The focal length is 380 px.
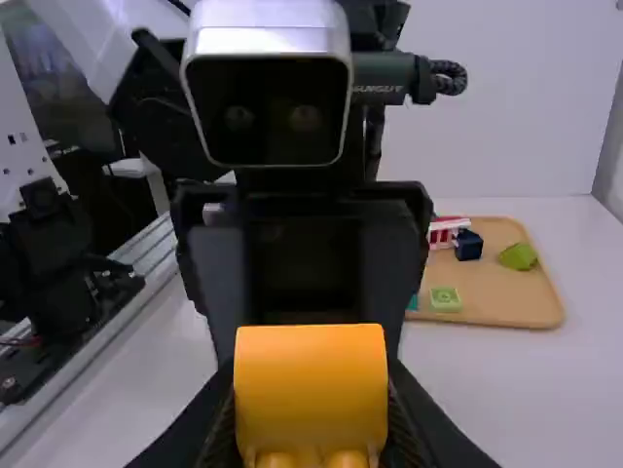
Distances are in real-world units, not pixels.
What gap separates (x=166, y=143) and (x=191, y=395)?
0.276m

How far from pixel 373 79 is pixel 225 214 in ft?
0.219

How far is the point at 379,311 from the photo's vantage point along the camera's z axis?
0.117 metres

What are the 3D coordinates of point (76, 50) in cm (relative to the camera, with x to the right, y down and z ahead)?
(-13.6, -10.8, 21.7)

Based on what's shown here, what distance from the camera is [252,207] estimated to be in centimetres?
14.1

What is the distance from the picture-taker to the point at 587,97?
2.102ft

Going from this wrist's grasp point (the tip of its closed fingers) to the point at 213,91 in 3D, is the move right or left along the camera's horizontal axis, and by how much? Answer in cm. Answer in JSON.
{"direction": "left", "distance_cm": 2.6}

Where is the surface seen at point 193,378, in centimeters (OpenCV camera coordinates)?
(-12.7, 14.9, 40.5)

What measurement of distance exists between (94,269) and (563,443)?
1.746ft

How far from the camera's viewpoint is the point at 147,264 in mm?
586

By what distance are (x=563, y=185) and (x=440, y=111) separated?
271 mm

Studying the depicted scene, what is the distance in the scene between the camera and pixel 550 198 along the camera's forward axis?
709mm

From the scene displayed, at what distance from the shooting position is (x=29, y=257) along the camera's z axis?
0.343 m

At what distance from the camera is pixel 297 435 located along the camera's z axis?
0.257 ft

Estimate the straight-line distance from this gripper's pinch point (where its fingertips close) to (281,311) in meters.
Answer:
0.066

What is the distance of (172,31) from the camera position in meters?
0.221

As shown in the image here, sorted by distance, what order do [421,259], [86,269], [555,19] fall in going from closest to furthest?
[421,259] → [86,269] → [555,19]

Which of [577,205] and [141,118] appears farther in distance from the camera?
[577,205]

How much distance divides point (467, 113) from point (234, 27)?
0.693 metres

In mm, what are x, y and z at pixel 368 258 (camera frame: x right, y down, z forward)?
(18, 7, 126)

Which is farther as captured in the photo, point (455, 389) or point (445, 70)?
point (455, 389)

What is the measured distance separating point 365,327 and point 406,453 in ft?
0.086

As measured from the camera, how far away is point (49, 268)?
36.2 centimetres

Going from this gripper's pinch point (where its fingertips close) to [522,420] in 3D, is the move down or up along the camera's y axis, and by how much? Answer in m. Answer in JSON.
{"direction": "down", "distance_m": 0.121}

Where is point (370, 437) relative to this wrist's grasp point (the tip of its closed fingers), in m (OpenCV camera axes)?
(0.011, 0.007, -0.016)

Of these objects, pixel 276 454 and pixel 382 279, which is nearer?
pixel 276 454

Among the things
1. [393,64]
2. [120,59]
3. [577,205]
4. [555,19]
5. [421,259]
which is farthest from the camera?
[577,205]
